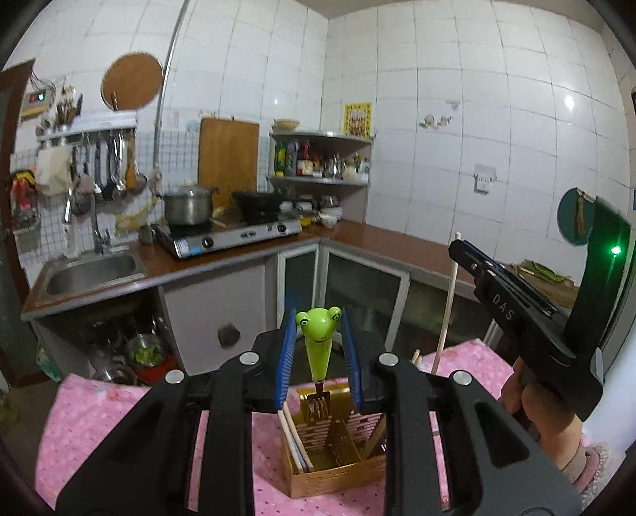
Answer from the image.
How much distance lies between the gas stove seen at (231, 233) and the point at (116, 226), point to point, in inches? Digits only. 25.6
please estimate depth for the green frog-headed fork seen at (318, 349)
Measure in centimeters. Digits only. 13.3
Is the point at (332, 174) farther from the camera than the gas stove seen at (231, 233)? yes
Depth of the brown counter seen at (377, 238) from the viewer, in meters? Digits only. 1.463
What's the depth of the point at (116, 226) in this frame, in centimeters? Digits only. 92.9
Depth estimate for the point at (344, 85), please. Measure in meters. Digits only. 1.667
